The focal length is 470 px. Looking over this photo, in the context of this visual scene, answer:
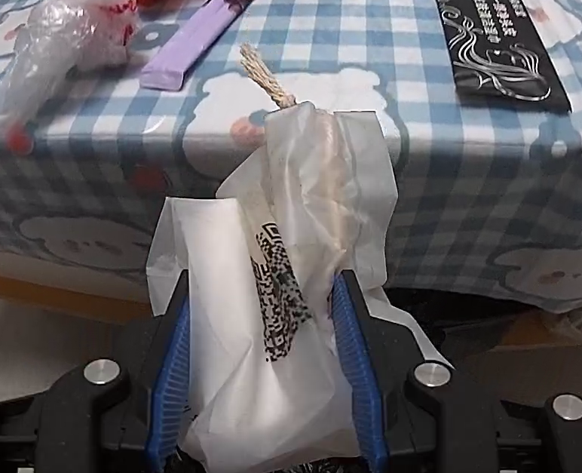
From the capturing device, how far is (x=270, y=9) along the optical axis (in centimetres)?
25.9

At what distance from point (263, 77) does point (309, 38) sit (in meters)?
0.042

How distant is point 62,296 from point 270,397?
48.6 centimetres

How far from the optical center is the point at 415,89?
211 millimetres

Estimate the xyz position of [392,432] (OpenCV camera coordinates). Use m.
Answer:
(0.016, 0.032, 0.068)

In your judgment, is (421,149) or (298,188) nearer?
(298,188)

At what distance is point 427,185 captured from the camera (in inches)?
8.34

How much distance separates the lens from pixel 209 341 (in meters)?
0.101

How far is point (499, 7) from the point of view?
24.1 cm

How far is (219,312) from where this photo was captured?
10.3cm

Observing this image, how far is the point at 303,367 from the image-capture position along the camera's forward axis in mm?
99

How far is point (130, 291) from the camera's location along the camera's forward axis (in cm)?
46.5

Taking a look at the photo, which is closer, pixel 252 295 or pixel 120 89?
pixel 252 295

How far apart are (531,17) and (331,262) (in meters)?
0.238

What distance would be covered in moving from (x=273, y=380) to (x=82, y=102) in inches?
7.82

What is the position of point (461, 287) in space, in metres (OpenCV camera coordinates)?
(0.123, 0.040, 0.321)

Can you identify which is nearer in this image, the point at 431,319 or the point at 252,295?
the point at 252,295
